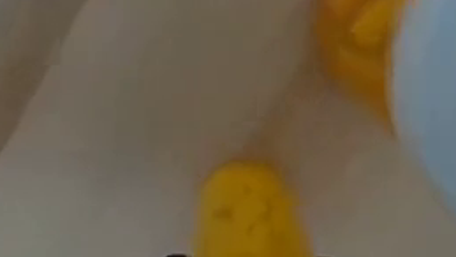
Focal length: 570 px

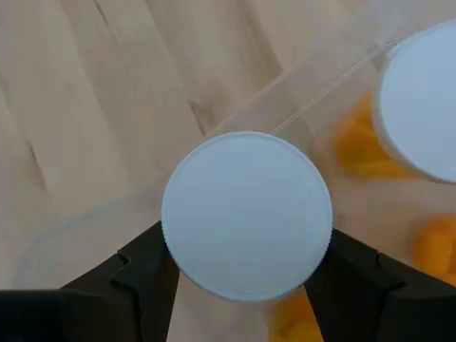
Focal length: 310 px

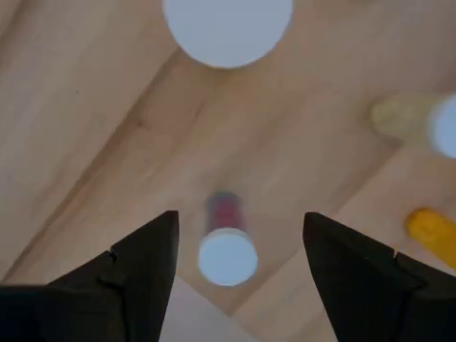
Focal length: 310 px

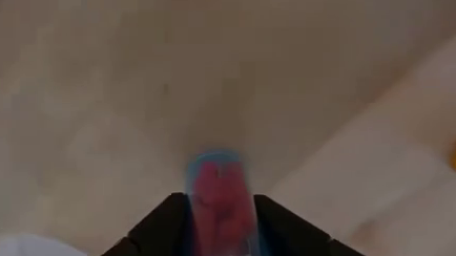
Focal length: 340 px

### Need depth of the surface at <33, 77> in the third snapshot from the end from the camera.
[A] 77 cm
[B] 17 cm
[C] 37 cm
[B] 17 cm

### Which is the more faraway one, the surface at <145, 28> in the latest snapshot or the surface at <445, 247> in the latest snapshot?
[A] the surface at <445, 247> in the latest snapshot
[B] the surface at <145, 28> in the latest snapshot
[A] the surface at <445, 247> in the latest snapshot

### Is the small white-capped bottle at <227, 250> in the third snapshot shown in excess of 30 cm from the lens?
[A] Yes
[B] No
[B] No

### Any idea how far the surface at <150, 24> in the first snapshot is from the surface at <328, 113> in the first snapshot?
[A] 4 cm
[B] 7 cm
[A] 4 cm

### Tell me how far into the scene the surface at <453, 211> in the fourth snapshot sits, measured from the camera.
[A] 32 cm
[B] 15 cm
[B] 15 cm

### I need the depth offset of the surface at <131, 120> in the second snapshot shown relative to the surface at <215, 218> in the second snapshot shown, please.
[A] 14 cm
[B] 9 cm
[B] 9 cm

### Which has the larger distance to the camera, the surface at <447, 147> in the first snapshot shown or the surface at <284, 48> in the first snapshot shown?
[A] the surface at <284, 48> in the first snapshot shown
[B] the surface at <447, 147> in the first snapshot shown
[A] the surface at <284, 48> in the first snapshot shown

